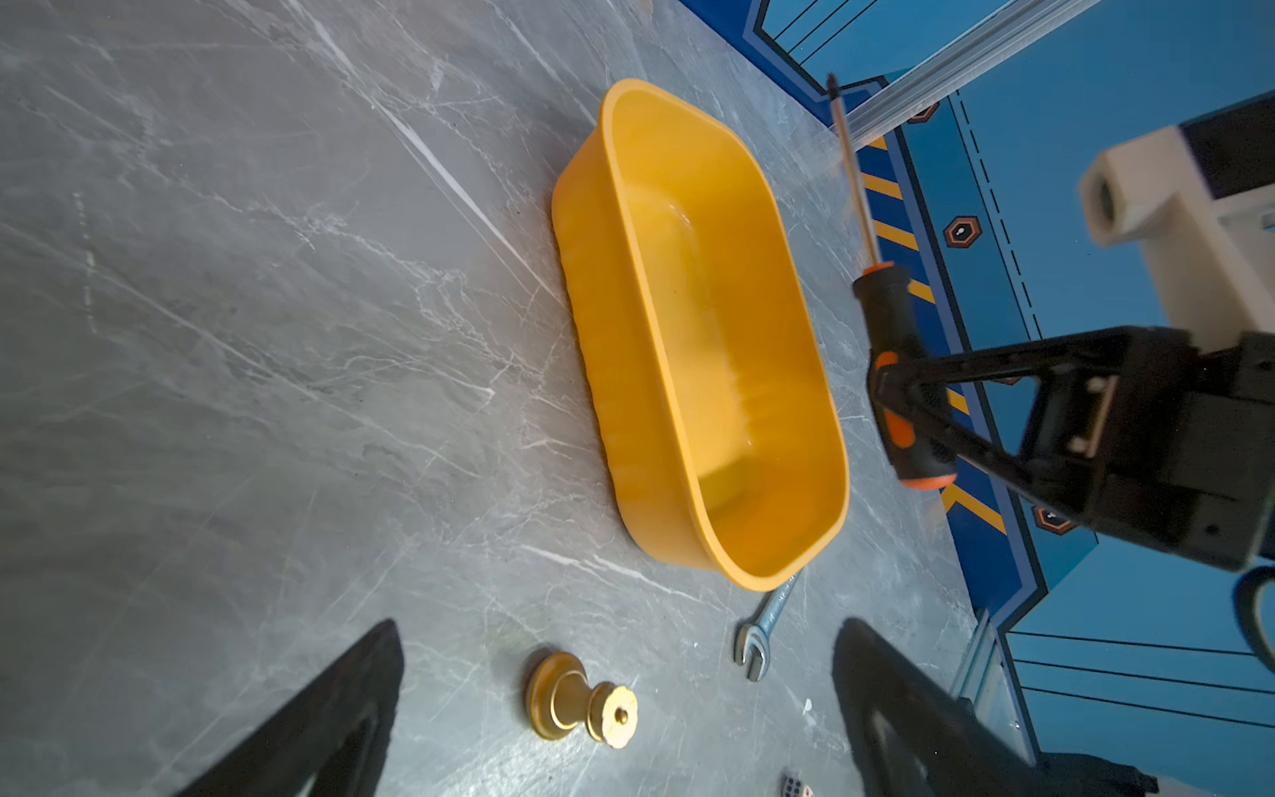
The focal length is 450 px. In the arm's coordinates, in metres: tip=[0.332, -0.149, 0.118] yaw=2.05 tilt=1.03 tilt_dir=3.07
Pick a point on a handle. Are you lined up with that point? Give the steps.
Handle: at (923, 463)
Going straight down, the gripper lands at: (435, 615)
Error right in the picture ~ 0.164 m
Error up in the picture ~ 0.056 m
Picture right, in the arm's axes = (cos(yaw), sin(yaw)) = (cos(2.05), sin(2.05)) = (-0.461, 0.887)
Picture up, in the arm's axes = (-sin(yaw), cos(yaw)) = (-0.887, -0.461)
Move = error right * picture right + error up * picture up = 0.164 * (-0.461, 0.887) + 0.056 * (-0.887, -0.461) = (-0.125, 0.120) m
Target = tip + move = (0.332, -0.149) + (-0.125, 0.120) = (0.207, -0.029) m
Length of the move = sqrt((-0.125)**2 + 0.120**2) = 0.173 m
Lined up (within 0.02 m)? 0.173 >= 0.02, so no
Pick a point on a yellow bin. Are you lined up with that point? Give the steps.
Yellow bin: at (714, 408)
Going straight down, the gripper lands at: (435, 615)
Error right in the picture ~ 0.178 m
Error up in the picture ~ 0.115 m
Picture right, in the arm's axes = (cos(yaw), sin(yaw)) = (cos(2.05), sin(2.05)) = (-0.461, 0.887)
Picture up, in the arm's axes = (-sin(yaw), cos(yaw)) = (-0.887, -0.461)
Move = error right * picture right + error up * picture up = 0.178 * (-0.461, 0.887) + 0.115 * (-0.887, -0.461) = (-0.184, 0.105) m
Target = tip + move = (0.332, -0.149) + (-0.184, 0.105) = (0.148, -0.044) m
Length of the move = sqrt((-0.184)**2 + 0.105**2) = 0.212 m
Lined up (within 0.02 m)? 0.212 >= 0.02, so no
